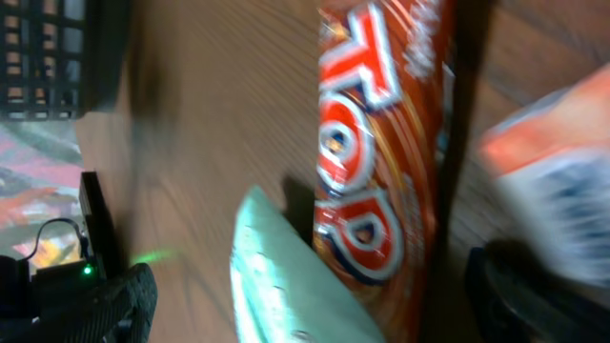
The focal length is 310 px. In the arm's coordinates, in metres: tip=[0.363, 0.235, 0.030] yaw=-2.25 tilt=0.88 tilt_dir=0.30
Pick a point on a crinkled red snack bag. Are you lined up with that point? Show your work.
Crinkled red snack bag: at (384, 37)
Spot straight below the gripper: (335, 272)
Error right in the picture ≈ 0.021 m
Error up in the picture ≈ 0.072 m
Picture right, in the arm's axes = (cos(yaw), sin(yaw)) = (cos(-2.25), sin(-2.25)) = (-0.628, -0.778)
Picture up, in the arm's axes = (-sin(yaw), cos(yaw)) = (0.778, -0.628)
Move = error right · picture right + error up · picture up = 0.021 · (-0.628, -0.778) + 0.072 · (0.778, -0.628) = (0.043, -0.062) m
Goal = tip + move = (0.363, 0.235) + (0.043, -0.062) = (0.406, 0.173) m
Length of the move = √(0.043² + (-0.062)²) = 0.075 m
Lined up (within 0.02 m)? 0.075 ≥ 0.02, so no
